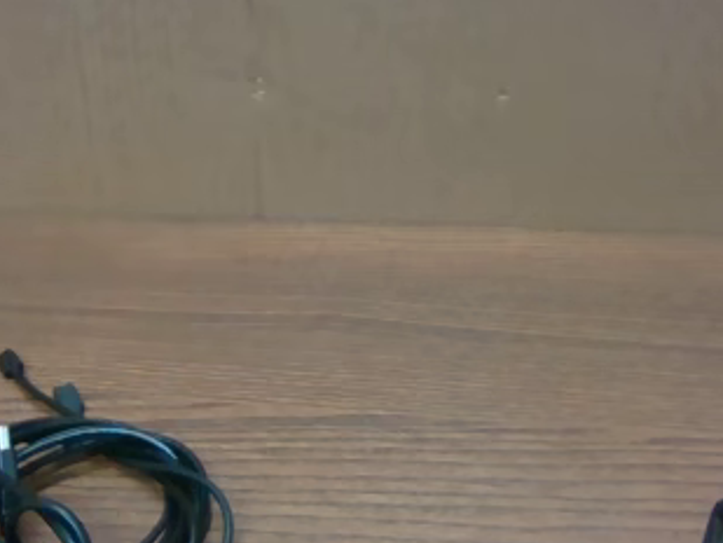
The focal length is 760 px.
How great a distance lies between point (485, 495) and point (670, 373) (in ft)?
0.50

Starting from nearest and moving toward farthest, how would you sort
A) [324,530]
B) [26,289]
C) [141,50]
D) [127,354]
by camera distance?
1. [324,530]
2. [127,354]
3. [26,289]
4. [141,50]

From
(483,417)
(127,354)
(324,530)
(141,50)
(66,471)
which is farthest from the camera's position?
(141,50)

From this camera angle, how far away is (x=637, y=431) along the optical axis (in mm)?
398

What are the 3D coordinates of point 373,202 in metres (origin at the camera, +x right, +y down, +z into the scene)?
(0.009, -0.058, 0.633)

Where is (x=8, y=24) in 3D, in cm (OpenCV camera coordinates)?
(-29.0, -20.3, 60.6)

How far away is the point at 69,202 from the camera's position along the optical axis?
0.67 m

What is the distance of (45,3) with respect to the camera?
0.59m

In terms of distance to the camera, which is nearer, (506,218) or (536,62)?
(536,62)

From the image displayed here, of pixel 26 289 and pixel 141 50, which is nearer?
pixel 26 289

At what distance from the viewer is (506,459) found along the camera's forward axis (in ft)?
1.25

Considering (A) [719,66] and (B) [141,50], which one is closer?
(A) [719,66]

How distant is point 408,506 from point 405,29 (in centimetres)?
36.6

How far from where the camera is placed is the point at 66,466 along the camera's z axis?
1.242ft

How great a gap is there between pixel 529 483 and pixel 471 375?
91 mm

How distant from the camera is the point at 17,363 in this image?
449mm

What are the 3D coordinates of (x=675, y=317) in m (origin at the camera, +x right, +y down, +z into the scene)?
(0.203, 0.029, 0.498)

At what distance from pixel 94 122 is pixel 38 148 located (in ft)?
0.20

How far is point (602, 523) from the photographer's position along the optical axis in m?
0.34

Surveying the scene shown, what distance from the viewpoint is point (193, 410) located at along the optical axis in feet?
1.37

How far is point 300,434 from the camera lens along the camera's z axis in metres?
0.40

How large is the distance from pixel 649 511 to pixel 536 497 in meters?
0.05

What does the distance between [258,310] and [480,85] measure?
24.3 cm
